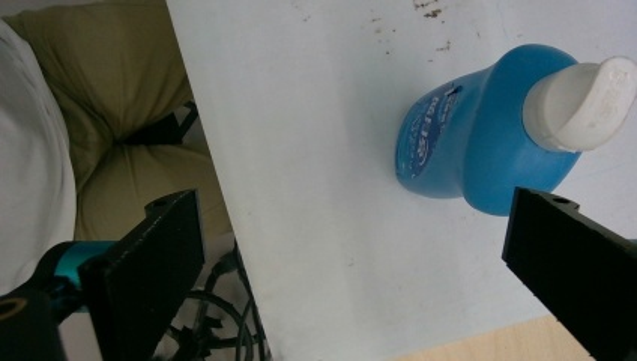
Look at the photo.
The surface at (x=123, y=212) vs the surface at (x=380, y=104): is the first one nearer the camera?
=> no
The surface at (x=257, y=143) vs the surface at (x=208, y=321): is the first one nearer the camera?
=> yes
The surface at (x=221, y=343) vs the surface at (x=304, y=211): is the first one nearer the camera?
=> no
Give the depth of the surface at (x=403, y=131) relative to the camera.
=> 28.8 centimeters
